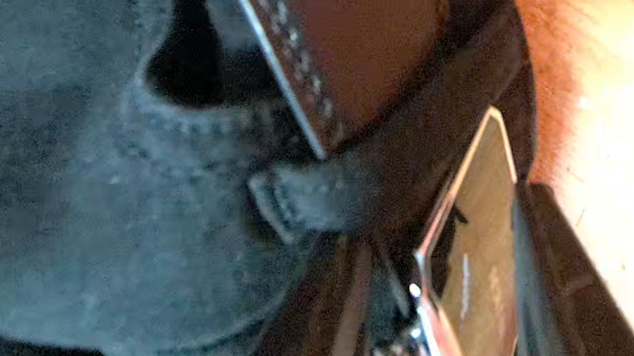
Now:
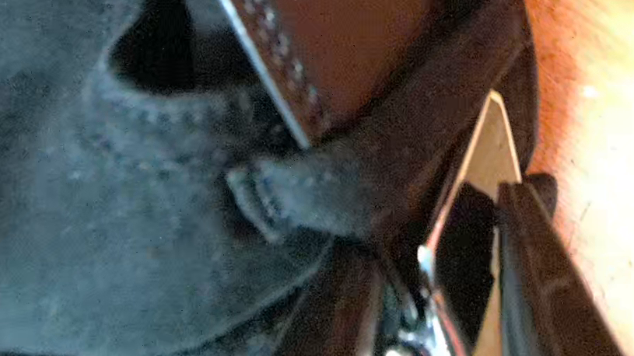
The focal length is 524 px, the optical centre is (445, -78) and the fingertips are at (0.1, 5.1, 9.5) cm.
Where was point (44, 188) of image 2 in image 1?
[85, 192]
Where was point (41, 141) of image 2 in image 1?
[80, 150]
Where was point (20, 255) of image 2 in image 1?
[63, 254]
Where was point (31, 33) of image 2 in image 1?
[67, 50]
